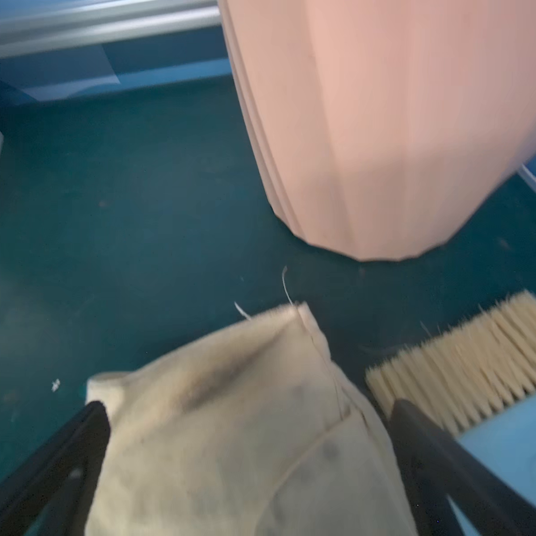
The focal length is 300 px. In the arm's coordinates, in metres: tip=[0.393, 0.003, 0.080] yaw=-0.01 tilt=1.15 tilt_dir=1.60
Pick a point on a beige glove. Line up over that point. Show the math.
Beige glove: pixel (224, 418)
Going straight down, the gripper lands at: (258, 458)
Gap right in the image ≈ -0.017 m
Gap up in the image ≈ 0.017 m
Image right, in the arm's axes = (cos(yaw), sin(yaw)) = (cos(-0.01), sin(-0.01)) = (1.000, -0.010)
Image up, in the arm's axes = (-sin(yaw), cos(yaw)) = (0.010, 1.000)
Move = gap right × image right + gap up × image up = -0.017 × (1.000, -0.010) + 0.017 × (0.010, 1.000) = (-0.017, 0.017) m
New position = tip + move = (0.393, 0.003) + (-0.017, 0.017) = (0.376, 0.020) m
Length of the move = √((-0.017)² + 0.017²) = 0.024 m
Lined up before the move (within 0.02 m)? 0.024 ≥ 0.02, so no
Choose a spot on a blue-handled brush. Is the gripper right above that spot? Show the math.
Blue-handled brush: pixel (487, 353)
Going straight down, the gripper lands at: (258, 458)
Gap right in the image ≈ 0.129 m
Gap up in the image ≈ 0.046 m
Image right, in the arm's axes = (cos(yaw), sin(yaw)) = (cos(-0.01), sin(-0.01)) = (1.000, -0.010)
Image up, in the arm's axes = (-sin(yaw), cos(yaw)) = (0.010, 1.000)
Move = gap right × image right + gap up × image up = 0.129 × (1.000, -0.010) + 0.046 × (0.010, 1.000) = (0.129, 0.045) m
New position = tip + move = (0.393, 0.003) + (0.129, 0.045) = (0.522, 0.048) m
Length of the move = √(0.129² + 0.045²) = 0.137 m
Lined up (within 0.02 m)? 0.137 ≥ 0.02, so no
